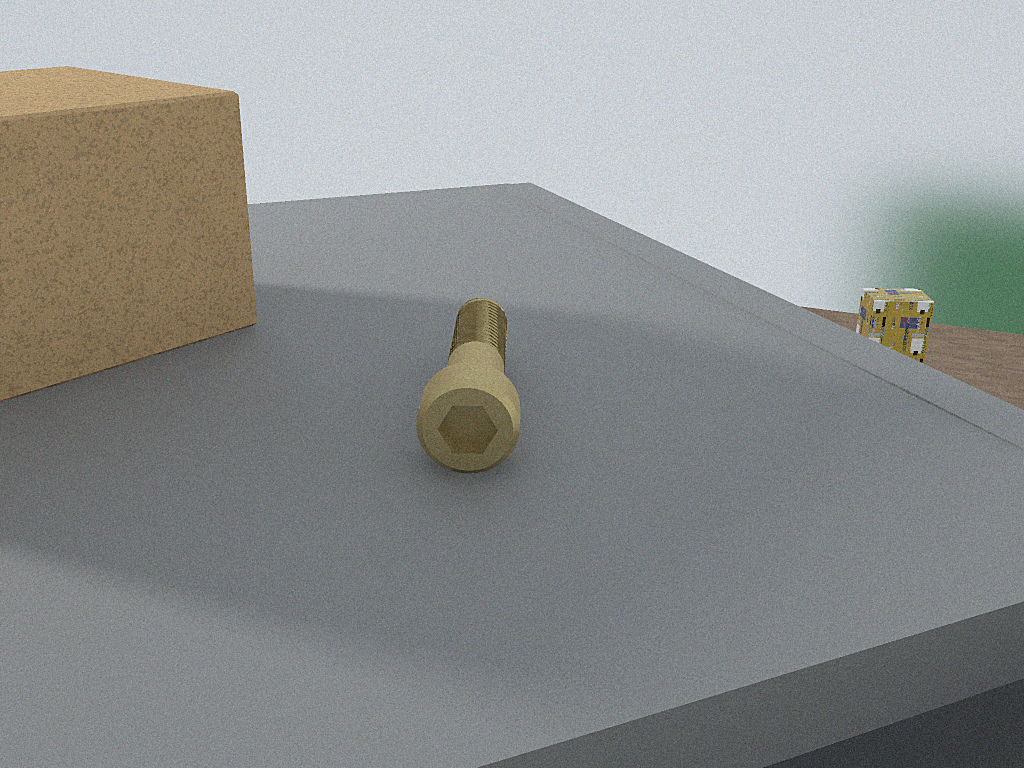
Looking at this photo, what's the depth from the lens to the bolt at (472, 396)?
7.4 in
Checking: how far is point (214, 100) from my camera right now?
9.6 in
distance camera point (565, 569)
6.6 in
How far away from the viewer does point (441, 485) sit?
7.5 in
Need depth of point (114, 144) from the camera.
8.9 in
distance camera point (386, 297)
11.5 in
